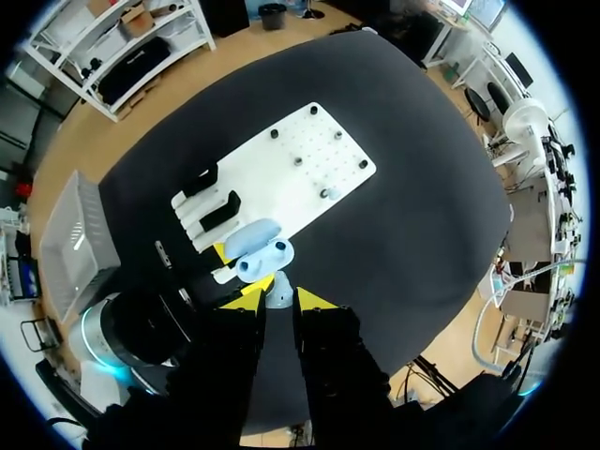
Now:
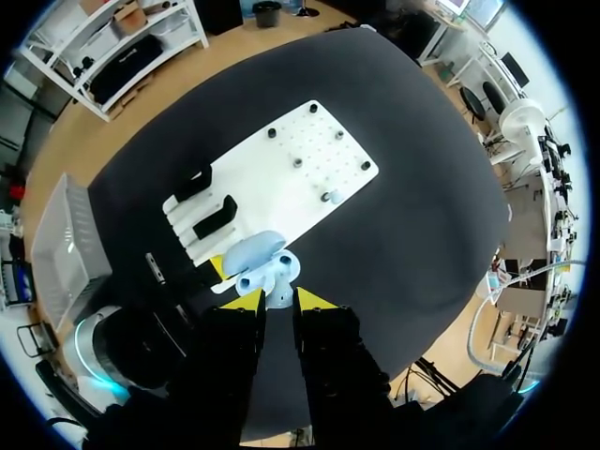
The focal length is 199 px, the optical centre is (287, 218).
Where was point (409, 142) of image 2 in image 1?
[407, 142]
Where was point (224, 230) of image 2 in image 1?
[228, 223]
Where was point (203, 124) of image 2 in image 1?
[210, 125]
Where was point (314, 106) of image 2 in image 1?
[314, 108]
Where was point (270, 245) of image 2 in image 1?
[267, 231]
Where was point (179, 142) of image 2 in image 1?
[187, 141]
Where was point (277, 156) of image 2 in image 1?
[279, 155]
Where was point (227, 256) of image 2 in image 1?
[228, 241]
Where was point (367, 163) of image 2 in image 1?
[365, 162]
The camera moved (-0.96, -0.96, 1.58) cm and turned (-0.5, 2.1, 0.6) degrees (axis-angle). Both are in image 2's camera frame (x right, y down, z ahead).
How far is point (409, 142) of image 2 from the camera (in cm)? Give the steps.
In image 1: (407, 142)
Lens distortion: too large to triangulate
Estimated depth ≈ 28.5 cm
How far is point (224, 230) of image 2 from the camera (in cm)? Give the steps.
In image 1: (228, 223)
Lens distortion: small
Corrected for the turn = (228, 223) rotated by (0.5, -2.1, -0.6) degrees = (220, 222)
Shift in y = 222 - 230 = -8 px, too small to triangulate
Estimated depth ≈ 25.7 cm
